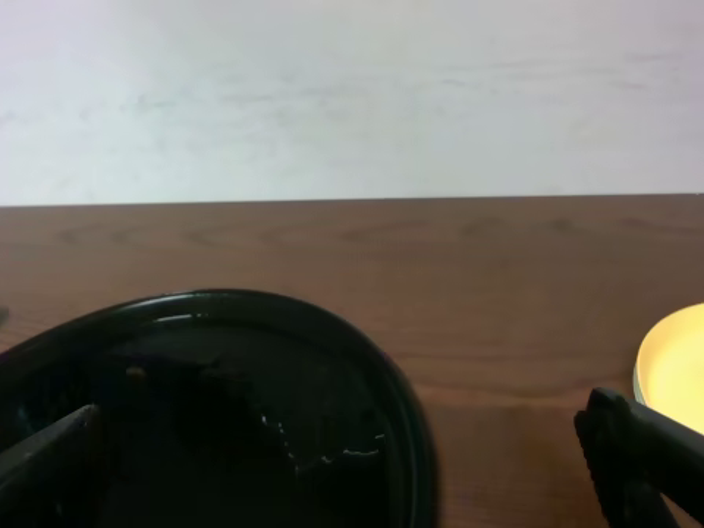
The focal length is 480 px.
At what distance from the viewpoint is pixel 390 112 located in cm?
56.7

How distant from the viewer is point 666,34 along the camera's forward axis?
490mm

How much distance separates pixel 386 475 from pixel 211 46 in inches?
19.95

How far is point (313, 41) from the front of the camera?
21.16 inches

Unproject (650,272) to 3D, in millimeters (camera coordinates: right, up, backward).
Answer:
(268, -7, -437)

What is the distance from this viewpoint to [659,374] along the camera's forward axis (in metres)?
0.319

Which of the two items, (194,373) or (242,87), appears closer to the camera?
(194,373)

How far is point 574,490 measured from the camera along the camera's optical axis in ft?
0.859

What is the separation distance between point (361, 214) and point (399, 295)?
0.600 feet

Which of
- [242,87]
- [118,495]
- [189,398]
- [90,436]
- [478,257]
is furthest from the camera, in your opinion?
[242,87]

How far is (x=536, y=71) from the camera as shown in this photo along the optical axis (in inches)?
20.67

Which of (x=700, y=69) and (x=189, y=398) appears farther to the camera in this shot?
(x=700, y=69)

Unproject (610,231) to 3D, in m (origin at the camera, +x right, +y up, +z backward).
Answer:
(0.270, 0.035, -0.506)

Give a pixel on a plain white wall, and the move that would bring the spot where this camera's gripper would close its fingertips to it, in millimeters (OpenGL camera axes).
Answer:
(338,88), offset (-13, 242, -467)

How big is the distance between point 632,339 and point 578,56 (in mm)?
317

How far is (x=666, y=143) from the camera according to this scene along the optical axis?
0.542 m

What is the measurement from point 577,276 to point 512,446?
210 millimetres

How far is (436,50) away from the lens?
52.7cm
